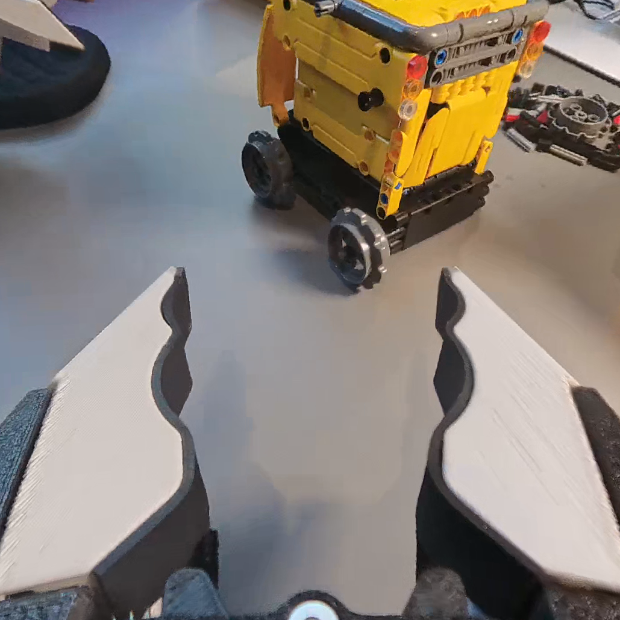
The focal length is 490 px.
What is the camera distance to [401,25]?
17.9cm

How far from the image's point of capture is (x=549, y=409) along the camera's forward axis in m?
0.084

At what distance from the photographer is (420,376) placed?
8.38 inches

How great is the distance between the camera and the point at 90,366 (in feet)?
0.312

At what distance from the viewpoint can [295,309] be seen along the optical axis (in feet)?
0.780

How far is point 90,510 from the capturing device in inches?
2.68

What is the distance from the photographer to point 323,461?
0.190 metres
